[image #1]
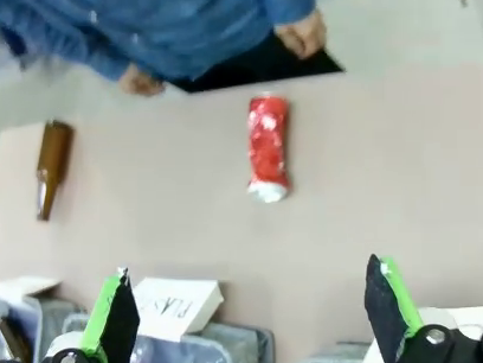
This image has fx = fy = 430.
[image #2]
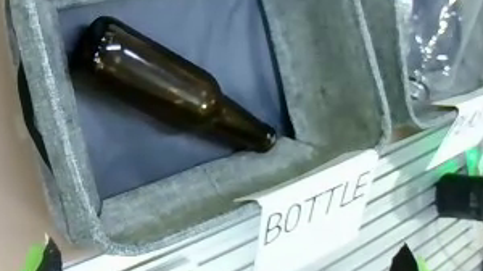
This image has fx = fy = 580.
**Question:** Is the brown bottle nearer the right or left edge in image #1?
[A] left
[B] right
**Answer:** A

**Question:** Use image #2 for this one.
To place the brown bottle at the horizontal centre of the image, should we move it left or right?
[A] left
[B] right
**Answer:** B

